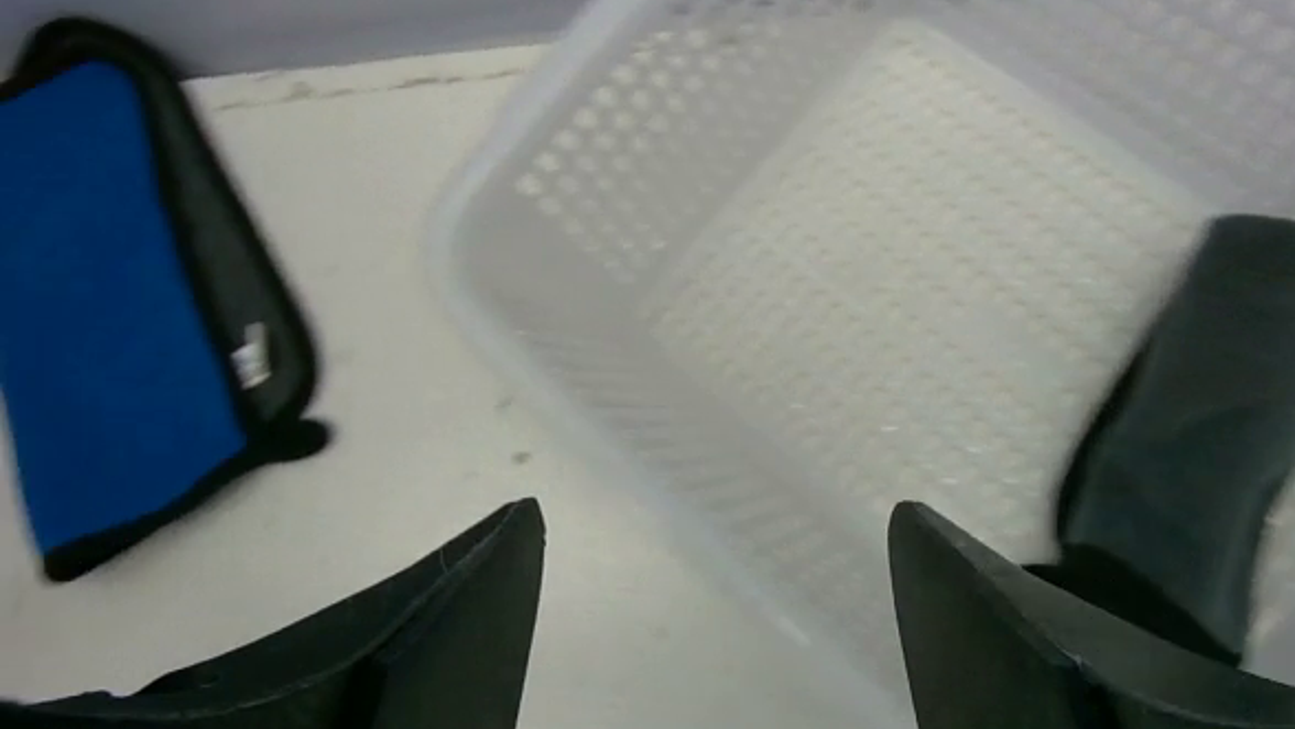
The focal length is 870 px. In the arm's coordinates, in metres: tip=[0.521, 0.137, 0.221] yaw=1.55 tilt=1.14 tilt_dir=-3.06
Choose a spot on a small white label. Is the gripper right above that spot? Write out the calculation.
Small white label: at (252, 360)
Where the gripper would land: (806, 575)
Offset right in the image: about -0.277 m
Offset up in the image: about 0.111 m
Image right, in the arm's axes = (cos(yaw), sin(yaw)) = (cos(1.55), sin(1.55)) = (0.021, 1.000)
Image up, in the arm's axes = (-sin(yaw), cos(yaw)) = (-1.000, 0.021)
Move = offset right * image right + offset up * image up = -0.277 * (0.021, 1.000) + 0.111 * (-1.000, 0.021) = (-0.117, -0.275) m
New position = tip + move = (0.521, 0.137) + (-0.117, -0.275) = (0.404, -0.138) m
Distance to move = sqrt((-0.117)^2 + (-0.275)^2) = 0.299 m
Lined up (within 0.02 m)? 0.299 >= 0.02, so no
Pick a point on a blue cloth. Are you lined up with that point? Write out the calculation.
Blue cloth: at (115, 384)
Where the gripper would land: (806, 575)
Offset right in the image: about -0.354 m
Offset up in the image: about 0.103 m
Image right, in the arm's axes = (cos(yaw), sin(yaw)) = (cos(1.55), sin(1.55)) = (0.021, 1.000)
Image up, in the arm's axes = (-sin(yaw), cos(yaw)) = (-1.000, 0.021)
Move = offset right * image right + offset up * image up = -0.354 * (0.021, 1.000) + 0.103 * (-1.000, 0.021) = (-0.110, -0.352) m
New position = tip + move = (0.521, 0.137) + (-0.110, -0.352) = (0.411, -0.215) m
Distance to move = sqrt((-0.110)^2 + (-0.352)^2) = 0.369 m
Lined up (within 0.02 m)? 0.369 >= 0.02, so no
